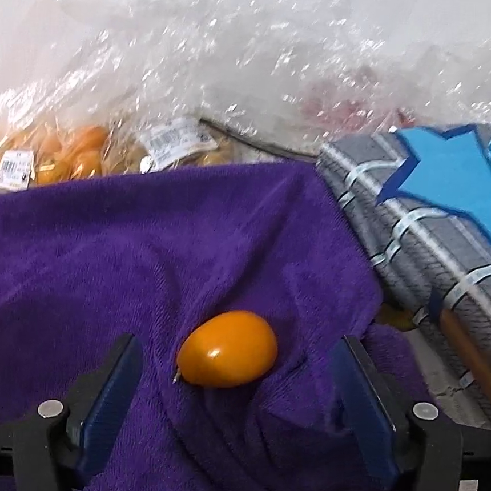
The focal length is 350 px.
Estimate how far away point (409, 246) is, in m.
0.15
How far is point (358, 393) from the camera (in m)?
0.08
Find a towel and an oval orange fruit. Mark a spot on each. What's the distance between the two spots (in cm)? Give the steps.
Towel: at (116, 250), depth ≈ 21.0 cm
Oval orange fruit: at (228, 349), depth ≈ 13.4 cm
Difference across the image ≈ 8.1 cm
Depth difference = 21.0 − 13.4 = 7.6 cm
Total distance = √(difference across the image² + depth difference²) = √(8.1² + 7.6²) = 11.1 cm
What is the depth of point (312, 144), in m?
0.25
